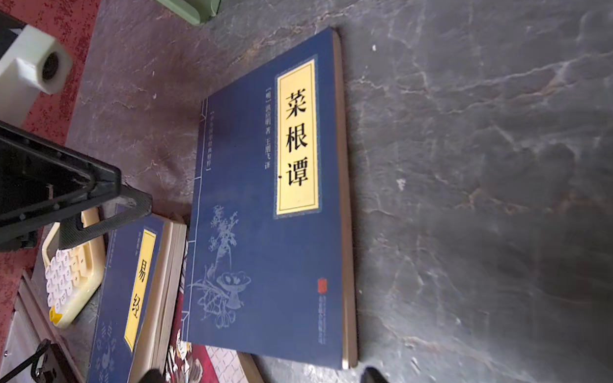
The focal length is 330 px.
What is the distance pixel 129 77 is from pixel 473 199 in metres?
0.384

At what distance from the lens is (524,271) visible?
0.150 metres

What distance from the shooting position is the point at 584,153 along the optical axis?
0.487 feet

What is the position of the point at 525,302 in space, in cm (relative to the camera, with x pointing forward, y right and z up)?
(14.9, 8.7, -4.3)

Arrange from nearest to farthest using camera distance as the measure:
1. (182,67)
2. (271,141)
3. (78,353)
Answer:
(271,141) < (182,67) < (78,353)

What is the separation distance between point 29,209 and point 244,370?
0.151m

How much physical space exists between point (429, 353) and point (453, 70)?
129mm

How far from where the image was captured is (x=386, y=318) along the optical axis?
0.178 meters

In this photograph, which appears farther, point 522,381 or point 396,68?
point 396,68

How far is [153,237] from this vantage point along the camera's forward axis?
0.258m

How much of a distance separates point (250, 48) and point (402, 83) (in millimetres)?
130

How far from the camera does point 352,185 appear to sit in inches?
7.88

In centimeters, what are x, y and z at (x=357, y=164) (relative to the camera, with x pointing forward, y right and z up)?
(20.0, 2.8, 1.4)

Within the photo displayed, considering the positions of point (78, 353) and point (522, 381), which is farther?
point (78, 353)

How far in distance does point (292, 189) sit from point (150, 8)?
31.9 cm

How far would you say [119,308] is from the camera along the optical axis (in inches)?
11.13

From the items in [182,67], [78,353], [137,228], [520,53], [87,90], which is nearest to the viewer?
[520,53]

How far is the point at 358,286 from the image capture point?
18.9 centimetres

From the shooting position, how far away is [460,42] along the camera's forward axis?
0.181 meters

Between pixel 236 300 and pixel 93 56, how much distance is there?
457mm

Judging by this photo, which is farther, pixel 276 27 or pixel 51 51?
pixel 276 27

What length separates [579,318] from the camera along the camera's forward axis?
0.139 metres

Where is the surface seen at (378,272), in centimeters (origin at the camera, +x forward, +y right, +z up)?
(18.4, 3.7, -4.1)
